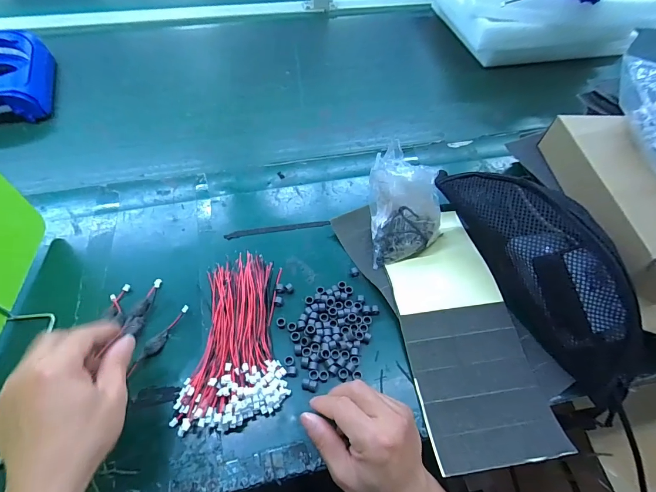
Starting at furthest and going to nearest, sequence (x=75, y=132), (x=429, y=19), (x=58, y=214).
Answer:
(x=429, y=19) > (x=75, y=132) > (x=58, y=214)

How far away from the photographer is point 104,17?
72.3 centimetres

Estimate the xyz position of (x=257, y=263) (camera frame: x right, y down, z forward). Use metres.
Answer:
(-0.085, 0.021, 0.423)

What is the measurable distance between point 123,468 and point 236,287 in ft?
0.616

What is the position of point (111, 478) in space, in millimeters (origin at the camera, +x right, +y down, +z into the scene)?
(-187, 201, 301)

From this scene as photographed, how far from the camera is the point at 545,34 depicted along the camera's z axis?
0.636m

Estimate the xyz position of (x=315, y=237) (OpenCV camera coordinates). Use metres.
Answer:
(-0.017, -0.011, 0.453)

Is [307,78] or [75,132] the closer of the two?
[75,132]

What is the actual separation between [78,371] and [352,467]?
0.218 metres

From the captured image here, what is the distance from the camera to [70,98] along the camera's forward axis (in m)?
0.600

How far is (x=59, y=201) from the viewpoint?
0.473 meters

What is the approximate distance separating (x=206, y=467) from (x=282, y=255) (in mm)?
230

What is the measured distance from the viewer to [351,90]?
680 millimetres

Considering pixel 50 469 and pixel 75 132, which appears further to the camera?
pixel 75 132

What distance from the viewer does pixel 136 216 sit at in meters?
0.466

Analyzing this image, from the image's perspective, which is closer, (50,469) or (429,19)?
(50,469)

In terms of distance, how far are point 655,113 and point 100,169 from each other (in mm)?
709

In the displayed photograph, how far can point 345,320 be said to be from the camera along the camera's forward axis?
0.383m

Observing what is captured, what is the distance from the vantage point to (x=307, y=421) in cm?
29.6

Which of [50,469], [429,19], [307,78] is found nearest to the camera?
[50,469]

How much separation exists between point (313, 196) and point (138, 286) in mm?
250

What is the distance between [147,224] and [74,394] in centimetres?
26.4

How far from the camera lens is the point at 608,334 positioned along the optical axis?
12.76 inches
